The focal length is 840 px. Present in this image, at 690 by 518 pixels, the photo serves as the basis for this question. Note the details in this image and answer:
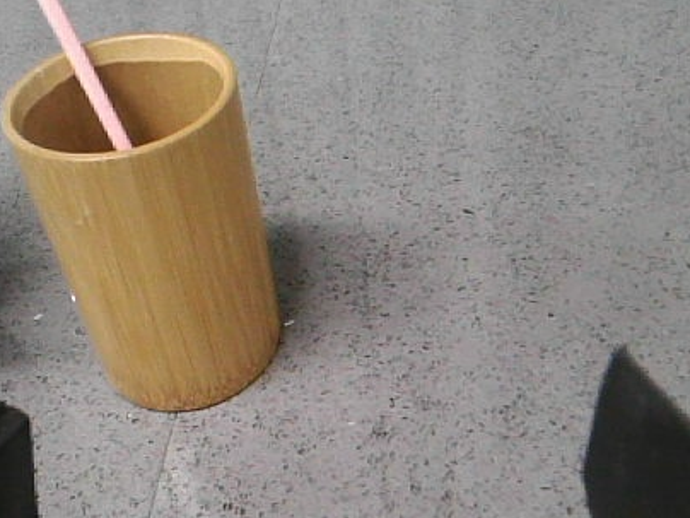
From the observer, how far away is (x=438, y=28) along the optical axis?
0.553m

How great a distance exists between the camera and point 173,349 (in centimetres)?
31.7

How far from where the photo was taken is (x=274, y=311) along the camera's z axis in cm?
35.3

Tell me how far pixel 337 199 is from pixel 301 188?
0.071 ft

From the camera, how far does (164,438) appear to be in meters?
0.336

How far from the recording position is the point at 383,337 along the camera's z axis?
0.366 metres

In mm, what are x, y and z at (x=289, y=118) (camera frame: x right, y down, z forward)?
(-33, -83, 493)

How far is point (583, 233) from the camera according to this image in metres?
0.402

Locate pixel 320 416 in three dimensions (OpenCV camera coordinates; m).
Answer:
(-0.010, 0.063, 0.339)

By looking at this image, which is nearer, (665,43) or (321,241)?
(321,241)

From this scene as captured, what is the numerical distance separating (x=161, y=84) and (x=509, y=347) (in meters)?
0.178

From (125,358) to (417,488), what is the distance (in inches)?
4.77

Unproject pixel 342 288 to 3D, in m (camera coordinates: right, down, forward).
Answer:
(-0.001, 0.013, 0.389)

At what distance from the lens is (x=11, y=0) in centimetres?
64.6

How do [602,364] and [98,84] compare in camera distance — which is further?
[602,364]

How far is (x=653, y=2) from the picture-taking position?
0.549 m

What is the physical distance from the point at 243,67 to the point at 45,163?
295mm

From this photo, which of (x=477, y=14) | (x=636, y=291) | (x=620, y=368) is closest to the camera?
(x=620, y=368)

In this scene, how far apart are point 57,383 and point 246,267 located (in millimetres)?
111

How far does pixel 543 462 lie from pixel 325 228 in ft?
0.521

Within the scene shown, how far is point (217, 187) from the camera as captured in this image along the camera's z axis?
28.3 centimetres

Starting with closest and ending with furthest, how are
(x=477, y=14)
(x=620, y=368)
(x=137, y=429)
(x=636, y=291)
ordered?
(x=620, y=368) → (x=137, y=429) → (x=636, y=291) → (x=477, y=14)

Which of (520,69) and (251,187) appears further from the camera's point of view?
(520,69)
